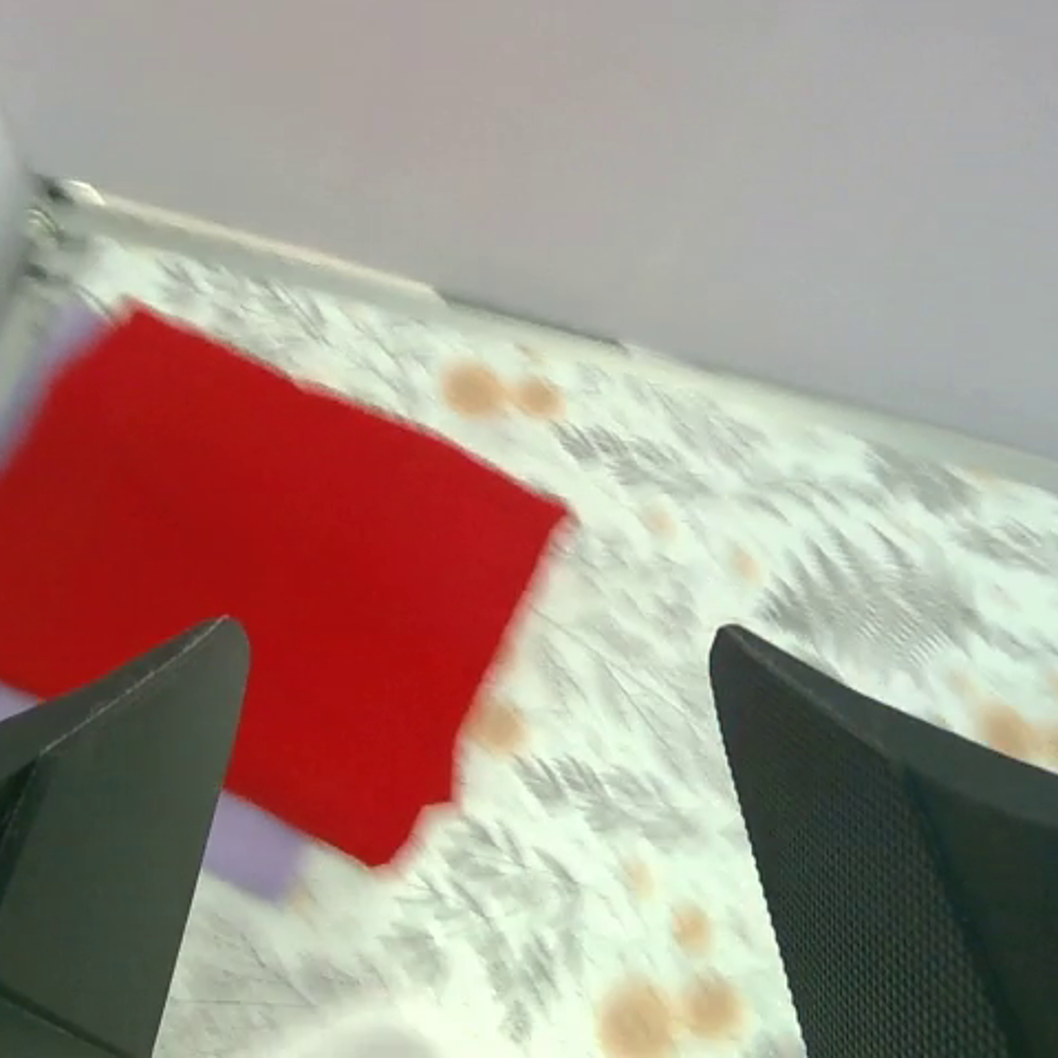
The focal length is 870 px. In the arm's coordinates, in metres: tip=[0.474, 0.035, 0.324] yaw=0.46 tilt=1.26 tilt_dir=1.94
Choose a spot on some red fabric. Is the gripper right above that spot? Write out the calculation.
Red fabric: at (179, 486)
Going straight down, the gripper lands at: (322, 792)
Gap right in the picture ≈ -0.083 m
Gap up in the picture ≈ 0.150 m
Picture right, in the arm's axes = (cos(yaw), sin(yaw)) = (cos(0.46), sin(0.46)) = (0.896, 0.444)
Picture up, in the arm's axes = (-sin(yaw), cos(yaw)) = (-0.444, 0.896)
Move = gap right · picture right + gap up · picture up = -0.083 · (0.896, 0.444) + 0.150 · (-0.444, 0.896) = (-0.141, 0.098) m
Goal = tip + move = (0.474, 0.035) + (-0.141, 0.098) = (0.333, 0.133) m
Distance to move = √((-0.141)² + 0.098²) = 0.172 m
Lined up (within 0.02 m)? 0.172 ≥ 0.02, so no
